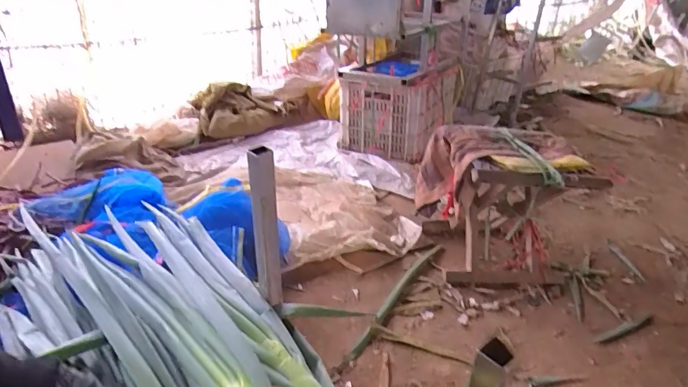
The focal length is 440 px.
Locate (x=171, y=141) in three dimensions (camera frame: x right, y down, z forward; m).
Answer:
(-0.652, -0.194, 1.650)

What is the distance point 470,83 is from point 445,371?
64.54 inches

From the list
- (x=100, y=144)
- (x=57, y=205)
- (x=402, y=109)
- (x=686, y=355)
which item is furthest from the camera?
(x=402, y=109)

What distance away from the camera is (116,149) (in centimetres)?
138.2

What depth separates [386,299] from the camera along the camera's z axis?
1005 millimetres

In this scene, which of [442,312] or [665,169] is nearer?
[442,312]

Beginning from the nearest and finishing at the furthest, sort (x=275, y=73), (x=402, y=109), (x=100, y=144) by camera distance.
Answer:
(x=100, y=144) < (x=402, y=109) < (x=275, y=73)

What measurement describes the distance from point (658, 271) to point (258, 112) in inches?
58.93

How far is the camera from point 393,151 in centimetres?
177.3

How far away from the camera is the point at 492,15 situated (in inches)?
74.46

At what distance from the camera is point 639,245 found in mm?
1299

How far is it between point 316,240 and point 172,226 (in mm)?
396

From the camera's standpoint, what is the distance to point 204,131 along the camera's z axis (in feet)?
5.684

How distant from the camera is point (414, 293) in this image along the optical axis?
1.039 metres

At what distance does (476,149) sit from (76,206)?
97.5 centimetres

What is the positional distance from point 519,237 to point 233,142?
3.523ft

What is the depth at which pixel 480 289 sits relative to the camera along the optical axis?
3.542 feet

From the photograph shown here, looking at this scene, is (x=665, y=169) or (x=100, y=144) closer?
(x=100, y=144)

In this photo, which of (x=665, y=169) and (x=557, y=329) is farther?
(x=665, y=169)

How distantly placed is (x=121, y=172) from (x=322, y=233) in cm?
53.7

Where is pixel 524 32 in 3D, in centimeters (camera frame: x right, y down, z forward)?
(89.3, -79.8, 216.2)

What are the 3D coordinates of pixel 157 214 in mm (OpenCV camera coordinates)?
(-373, 43, 875)

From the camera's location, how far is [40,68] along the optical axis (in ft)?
4.589
